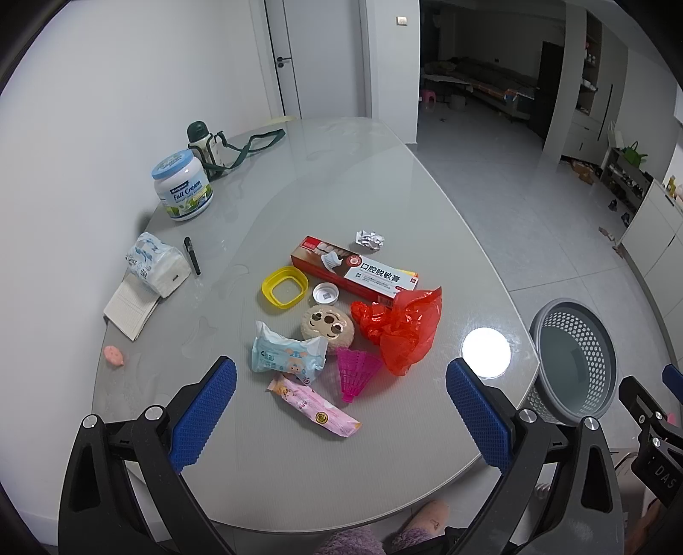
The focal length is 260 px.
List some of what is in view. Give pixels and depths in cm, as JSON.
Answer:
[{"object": "yellow lid", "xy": [286, 285], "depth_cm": 44.2}, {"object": "pink shuttlecock", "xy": [354, 372], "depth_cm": 30.9}, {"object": "white cap", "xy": [325, 294], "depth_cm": 42.3}, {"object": "blue wipes pack", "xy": [286, 353], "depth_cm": 31.7}, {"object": "crumpled foil ball", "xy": [369, 238], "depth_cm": 46.4}, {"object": "grey table", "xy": [299, 461], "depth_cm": 27.8}]

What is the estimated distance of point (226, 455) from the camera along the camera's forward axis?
28.0cm

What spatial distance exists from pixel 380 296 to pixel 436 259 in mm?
151

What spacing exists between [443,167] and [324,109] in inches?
49.13

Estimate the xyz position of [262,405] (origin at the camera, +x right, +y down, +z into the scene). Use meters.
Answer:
(-0.111, 0.166, 0.325)

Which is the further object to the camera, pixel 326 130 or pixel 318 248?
pixel 326 130

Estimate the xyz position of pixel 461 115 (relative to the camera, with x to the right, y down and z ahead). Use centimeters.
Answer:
(179.4, -256.6, 303.2)

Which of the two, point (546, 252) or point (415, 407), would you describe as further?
point (546, 252)

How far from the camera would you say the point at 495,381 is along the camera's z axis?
1.033 feet

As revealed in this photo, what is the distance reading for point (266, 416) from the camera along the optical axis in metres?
0.316

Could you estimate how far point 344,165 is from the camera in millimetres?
679

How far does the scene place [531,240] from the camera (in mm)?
1461

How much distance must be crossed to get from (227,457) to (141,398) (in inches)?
7.84

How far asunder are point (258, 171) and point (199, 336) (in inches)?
20.85

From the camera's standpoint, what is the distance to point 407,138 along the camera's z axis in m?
2.157

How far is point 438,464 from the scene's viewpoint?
10.27 inches

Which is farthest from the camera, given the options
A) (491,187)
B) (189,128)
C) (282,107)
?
(282,107)

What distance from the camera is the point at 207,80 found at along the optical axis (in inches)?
36.47
